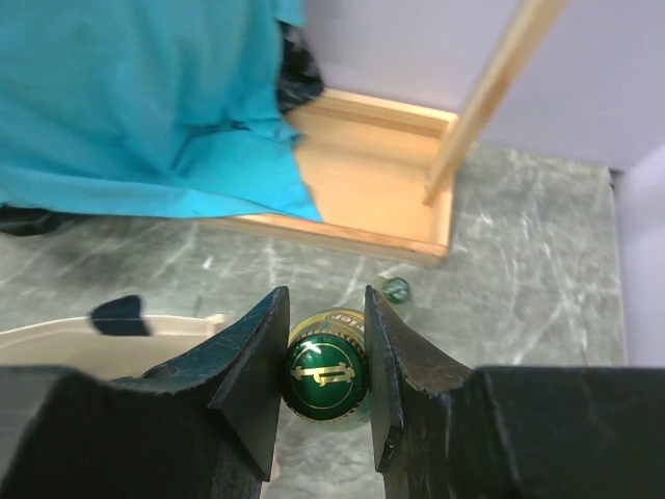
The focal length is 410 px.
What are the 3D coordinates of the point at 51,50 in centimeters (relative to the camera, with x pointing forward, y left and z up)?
(35.1, 25.2, 17.1)

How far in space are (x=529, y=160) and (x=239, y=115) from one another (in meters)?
0.467

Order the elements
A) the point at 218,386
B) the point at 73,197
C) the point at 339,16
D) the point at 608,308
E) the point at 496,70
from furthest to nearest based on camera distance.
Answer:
the point at 608,308 > the point at 339,16 > the point at 73,197 > the point at 496,70 > the point at 218,386

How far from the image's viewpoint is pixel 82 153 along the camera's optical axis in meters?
0.453

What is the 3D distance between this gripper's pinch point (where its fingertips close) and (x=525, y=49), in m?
0.310

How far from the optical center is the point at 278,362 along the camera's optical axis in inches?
4.45

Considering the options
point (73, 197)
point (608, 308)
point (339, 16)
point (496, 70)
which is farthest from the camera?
point (608, 308)

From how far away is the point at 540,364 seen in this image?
21.93 inches

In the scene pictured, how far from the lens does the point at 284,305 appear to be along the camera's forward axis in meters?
0.127

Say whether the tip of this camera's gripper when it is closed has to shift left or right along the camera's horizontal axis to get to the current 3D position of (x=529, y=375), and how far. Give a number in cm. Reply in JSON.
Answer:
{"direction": "right", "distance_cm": 2.1}

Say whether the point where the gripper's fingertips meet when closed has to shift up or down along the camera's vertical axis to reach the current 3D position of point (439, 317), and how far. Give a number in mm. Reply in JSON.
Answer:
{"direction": "down", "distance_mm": 80}

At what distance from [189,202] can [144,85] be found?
0.505ft

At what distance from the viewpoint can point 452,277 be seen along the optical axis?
590 millimetres

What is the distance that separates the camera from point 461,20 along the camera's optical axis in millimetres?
490

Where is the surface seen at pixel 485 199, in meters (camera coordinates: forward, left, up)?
(0.638, -0.227, 0.075)

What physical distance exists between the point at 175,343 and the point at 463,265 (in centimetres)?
41.6

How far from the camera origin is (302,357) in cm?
12.0

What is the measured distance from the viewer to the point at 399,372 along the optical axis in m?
0.076

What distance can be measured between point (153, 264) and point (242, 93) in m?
0.269

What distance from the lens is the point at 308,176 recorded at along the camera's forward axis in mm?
620

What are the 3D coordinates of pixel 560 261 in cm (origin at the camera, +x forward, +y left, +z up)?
(61.3, -33.3, -2.2)

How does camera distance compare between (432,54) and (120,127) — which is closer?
(120,127)

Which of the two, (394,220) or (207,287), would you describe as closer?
(207,287)

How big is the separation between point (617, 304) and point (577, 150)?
25.2 centimetres

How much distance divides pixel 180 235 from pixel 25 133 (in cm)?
22.4

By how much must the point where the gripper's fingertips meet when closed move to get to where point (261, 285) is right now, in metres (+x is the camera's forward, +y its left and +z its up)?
(0.414, 0.104, -0.034)

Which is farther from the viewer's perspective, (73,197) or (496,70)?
(73,197)
